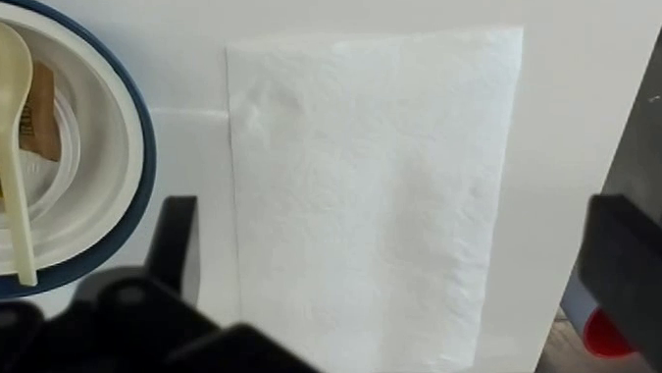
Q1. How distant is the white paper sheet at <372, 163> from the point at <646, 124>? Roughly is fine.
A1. ~0.43 meters

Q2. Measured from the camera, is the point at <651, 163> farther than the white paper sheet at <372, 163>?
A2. Yes

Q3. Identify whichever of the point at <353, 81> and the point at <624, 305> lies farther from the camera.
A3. The point at <353, 81>

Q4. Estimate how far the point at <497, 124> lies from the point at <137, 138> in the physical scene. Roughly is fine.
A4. ~0.24 meters

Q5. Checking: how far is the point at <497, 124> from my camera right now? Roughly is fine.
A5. ~0.48 meters

